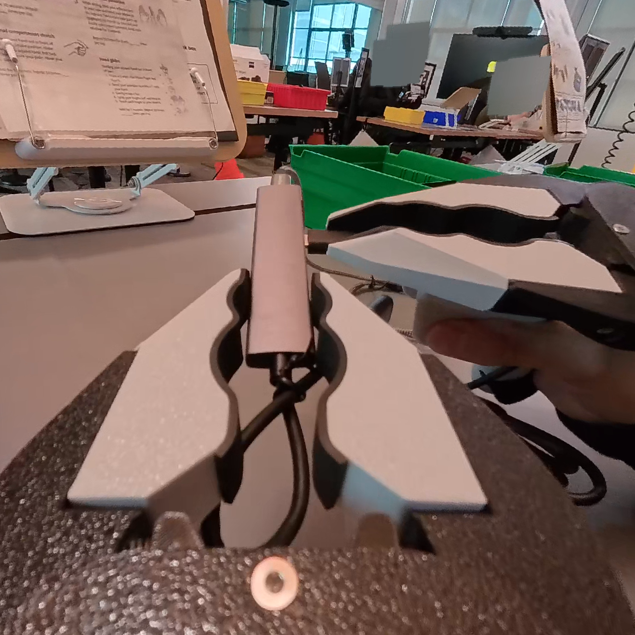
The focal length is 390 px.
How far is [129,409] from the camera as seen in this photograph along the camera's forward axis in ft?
0.250

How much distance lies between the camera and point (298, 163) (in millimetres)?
529

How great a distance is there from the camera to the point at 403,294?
16.41 inches

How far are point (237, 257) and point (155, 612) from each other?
414 mm

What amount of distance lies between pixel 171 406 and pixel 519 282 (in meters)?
0.122

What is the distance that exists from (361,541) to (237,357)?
0.200 feet

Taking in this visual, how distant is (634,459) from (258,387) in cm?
20.5

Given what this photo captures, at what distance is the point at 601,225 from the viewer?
170 mm

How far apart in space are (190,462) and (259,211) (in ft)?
0.415

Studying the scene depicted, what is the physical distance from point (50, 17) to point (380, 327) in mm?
466

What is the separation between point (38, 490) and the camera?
0.060 m

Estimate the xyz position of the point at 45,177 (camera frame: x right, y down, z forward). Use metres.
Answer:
(-0.311, -0.160, 0.411)

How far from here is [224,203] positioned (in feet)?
1.995

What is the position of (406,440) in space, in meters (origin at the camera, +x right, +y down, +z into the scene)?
(0.016, 0.023, 0.076)

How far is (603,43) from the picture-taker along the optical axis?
194.8 centimetres

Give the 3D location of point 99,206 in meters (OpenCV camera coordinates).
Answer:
(-0.286, -0.145, 0.480)

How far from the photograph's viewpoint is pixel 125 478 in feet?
0.208

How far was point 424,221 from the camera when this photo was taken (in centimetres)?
17.1
